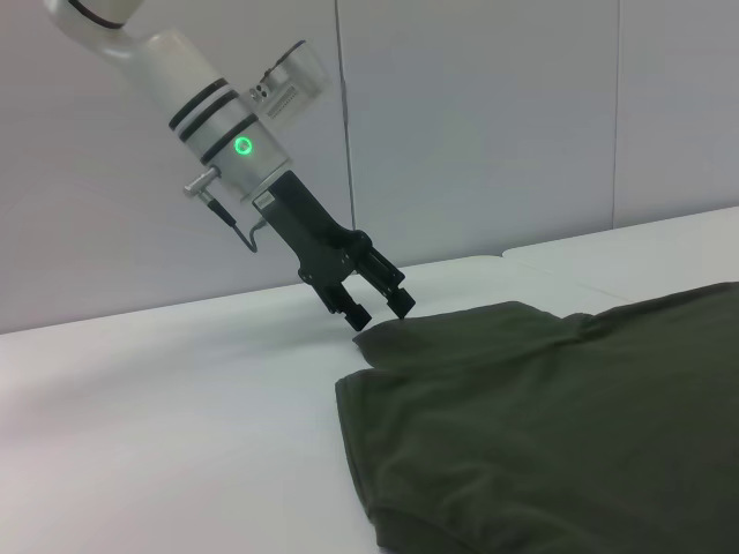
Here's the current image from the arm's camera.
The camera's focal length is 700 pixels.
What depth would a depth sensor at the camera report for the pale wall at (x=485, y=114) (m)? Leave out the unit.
0.868
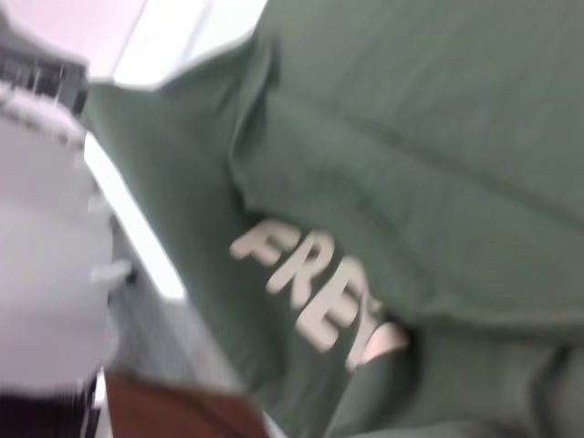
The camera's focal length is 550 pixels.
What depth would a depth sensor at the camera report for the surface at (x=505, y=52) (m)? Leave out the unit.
0.315
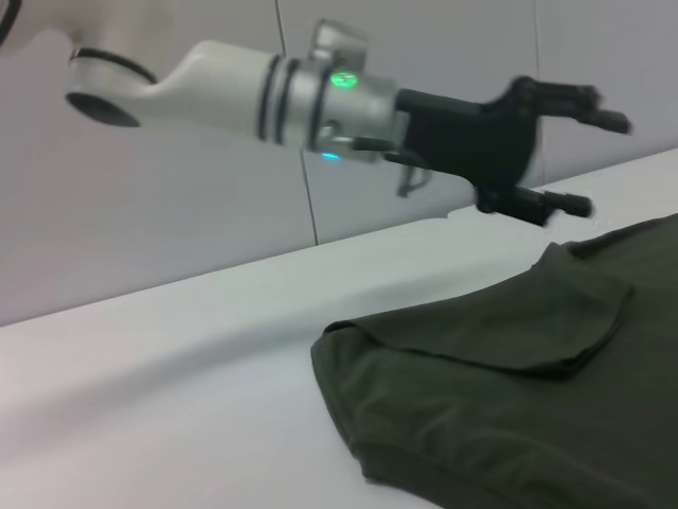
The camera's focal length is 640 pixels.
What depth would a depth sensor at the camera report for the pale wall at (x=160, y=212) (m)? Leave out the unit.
0.760
